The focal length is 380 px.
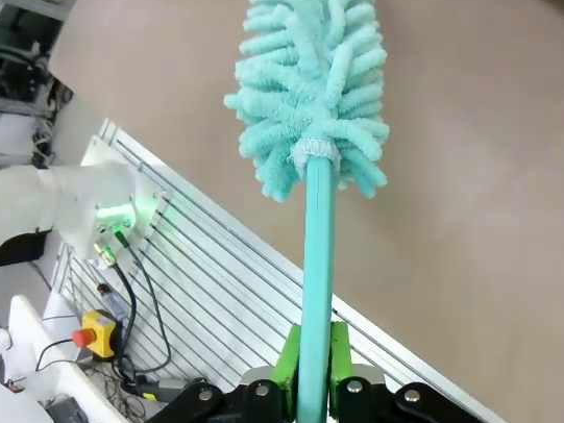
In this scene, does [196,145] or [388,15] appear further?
[196,145]

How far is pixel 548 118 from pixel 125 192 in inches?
26.50

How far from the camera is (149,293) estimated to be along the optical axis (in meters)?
0.724

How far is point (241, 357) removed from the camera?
2.119 ft

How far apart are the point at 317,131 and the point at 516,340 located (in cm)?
33.9

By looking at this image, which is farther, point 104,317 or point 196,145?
point 104,317

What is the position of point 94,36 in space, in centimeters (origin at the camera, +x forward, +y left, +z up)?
(60.2, 34.8, 33.2)

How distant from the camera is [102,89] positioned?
591mm

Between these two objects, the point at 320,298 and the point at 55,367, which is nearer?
the point at 320,298

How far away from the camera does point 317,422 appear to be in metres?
0.102

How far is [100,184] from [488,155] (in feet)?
1.996

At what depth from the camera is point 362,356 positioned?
535 millimetres

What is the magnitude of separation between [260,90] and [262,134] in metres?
0.018

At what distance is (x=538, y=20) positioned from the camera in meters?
0.293

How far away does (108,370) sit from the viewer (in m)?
0.735

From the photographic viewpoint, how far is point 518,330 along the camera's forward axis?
0.324 m

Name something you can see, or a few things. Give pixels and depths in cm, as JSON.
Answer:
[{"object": "duster", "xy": [311, 92], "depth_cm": 13.4}]

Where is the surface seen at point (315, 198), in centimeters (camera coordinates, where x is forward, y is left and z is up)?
(12.4, -1.1, 0.4)
